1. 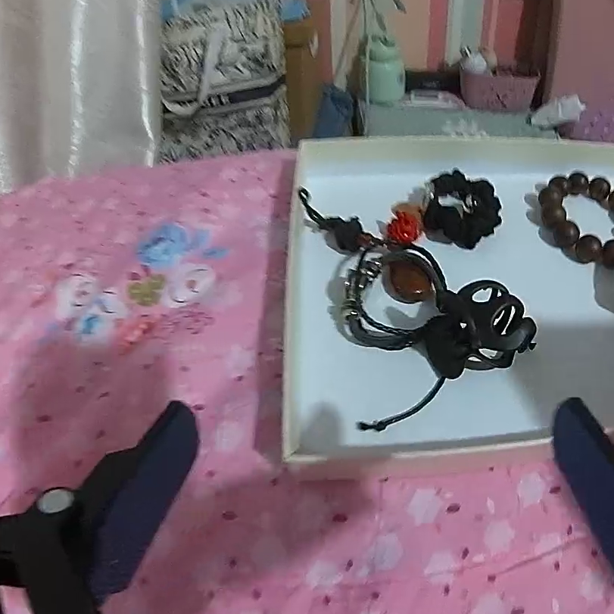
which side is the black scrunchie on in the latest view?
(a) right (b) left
a
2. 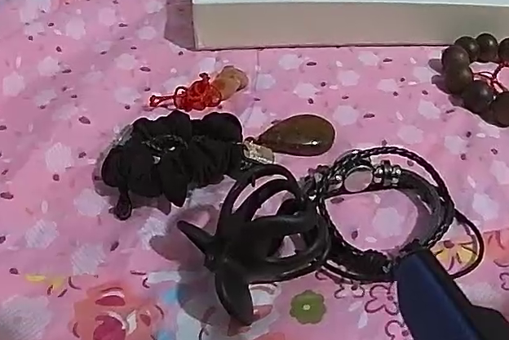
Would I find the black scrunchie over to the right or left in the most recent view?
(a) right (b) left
b
